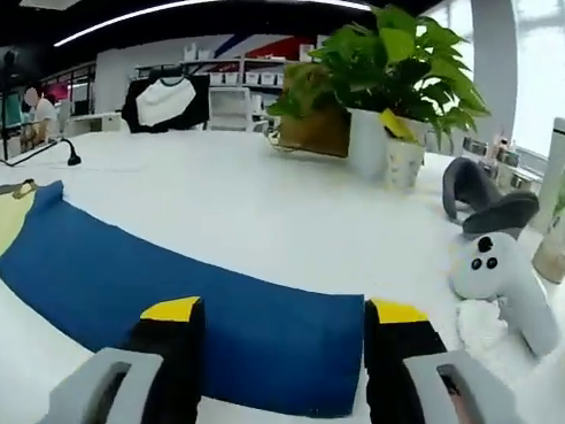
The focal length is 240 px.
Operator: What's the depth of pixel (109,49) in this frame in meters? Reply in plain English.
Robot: Seen from the camera, pixel (109,49) lies at a depth of 4.043 m.
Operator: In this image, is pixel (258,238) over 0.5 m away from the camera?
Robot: No
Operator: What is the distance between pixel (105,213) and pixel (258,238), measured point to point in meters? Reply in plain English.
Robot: The real-world distance between pixel (105,213) and pixel (258,238) is approximately 0.189 m.
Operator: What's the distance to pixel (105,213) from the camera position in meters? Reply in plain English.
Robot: Measured from the camera, pixel (105,213) is 0.232 m away.
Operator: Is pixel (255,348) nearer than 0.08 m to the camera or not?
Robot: No
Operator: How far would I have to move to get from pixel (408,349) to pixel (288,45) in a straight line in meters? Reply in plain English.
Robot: Pixel (288,45) lies at a distance from pixel (408,349) of about 5.425 m.
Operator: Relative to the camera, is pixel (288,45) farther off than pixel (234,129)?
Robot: Yes
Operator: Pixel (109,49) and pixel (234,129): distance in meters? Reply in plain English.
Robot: The Euclidean distance from pixel (109,49) to pixel (234,129) measures 5.641 m.
